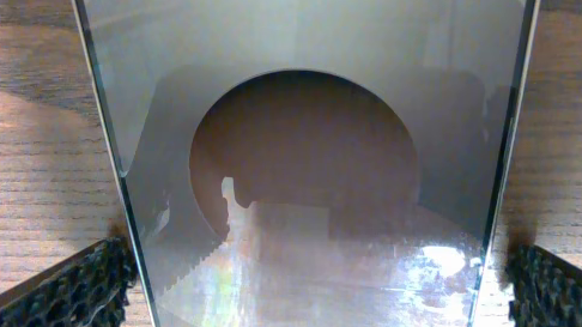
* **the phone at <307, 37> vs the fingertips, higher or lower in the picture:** Higher.
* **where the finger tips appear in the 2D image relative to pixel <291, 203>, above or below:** Below.
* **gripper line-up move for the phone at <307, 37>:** 0 cm left, then 6 cm up.
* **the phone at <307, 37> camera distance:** 7 cm.
